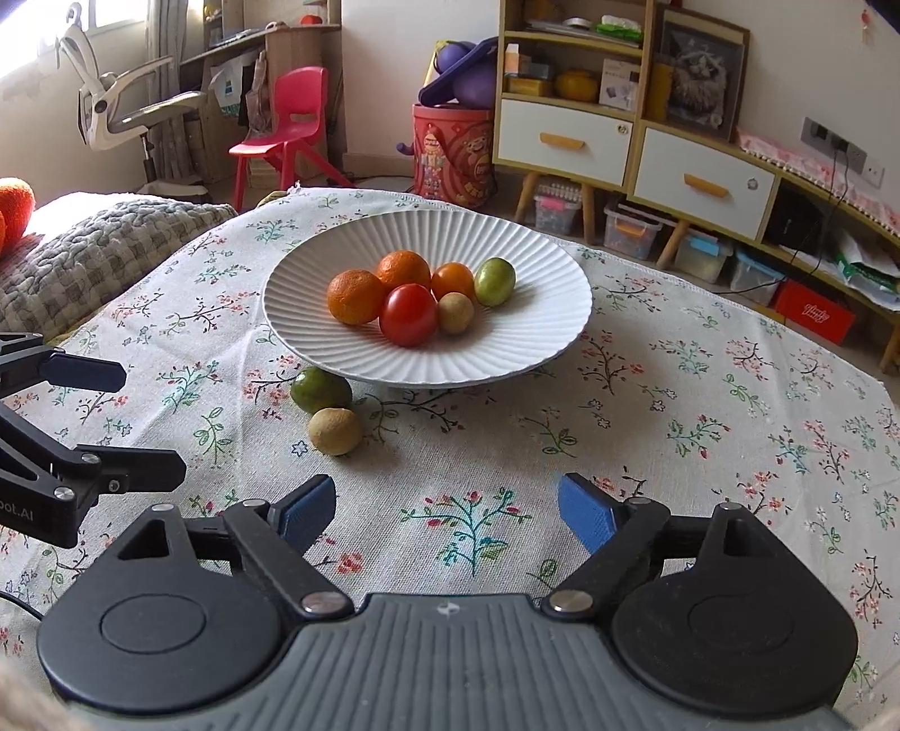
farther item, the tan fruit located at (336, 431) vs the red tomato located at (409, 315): The red tomato.
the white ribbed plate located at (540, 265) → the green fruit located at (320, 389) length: 17.6 cm.
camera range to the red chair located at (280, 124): 123.6 cm.
